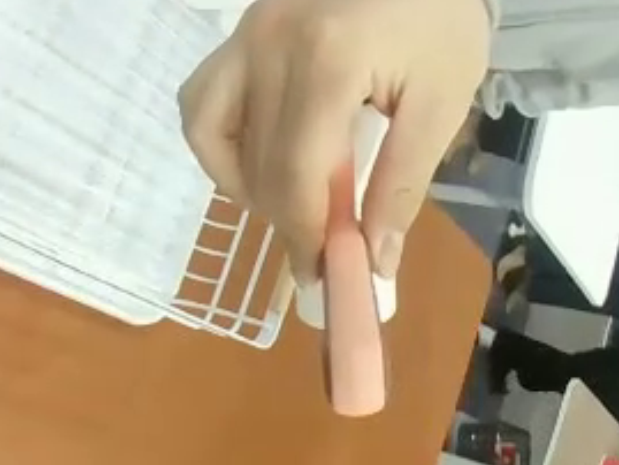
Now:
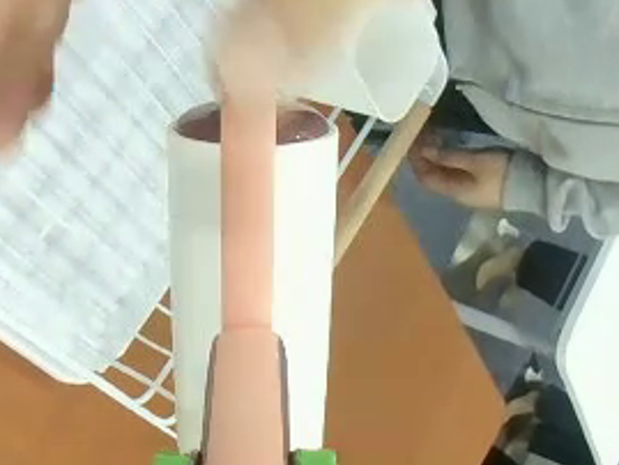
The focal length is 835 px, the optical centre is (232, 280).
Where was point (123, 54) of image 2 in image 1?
[123, 61]
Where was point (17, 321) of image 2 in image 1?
[94, 286]
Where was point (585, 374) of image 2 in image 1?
[555, 218]
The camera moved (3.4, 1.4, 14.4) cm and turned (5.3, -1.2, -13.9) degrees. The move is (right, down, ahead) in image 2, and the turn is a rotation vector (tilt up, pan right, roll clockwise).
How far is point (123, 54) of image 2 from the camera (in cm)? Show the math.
In image 1: (123, 61)
Lens distortion: too large to triangulate
Depth ≈ 51.3 cm
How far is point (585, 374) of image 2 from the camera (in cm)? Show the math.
In image 1: (555, 218)
Lens distortion: too large to triangulate
Depth ≈ 119.4 cm
